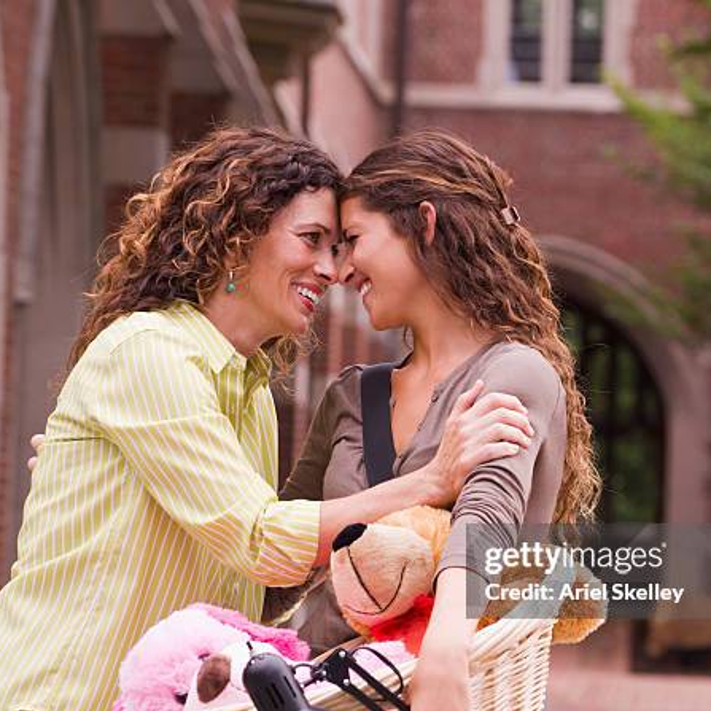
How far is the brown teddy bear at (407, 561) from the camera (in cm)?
487.9
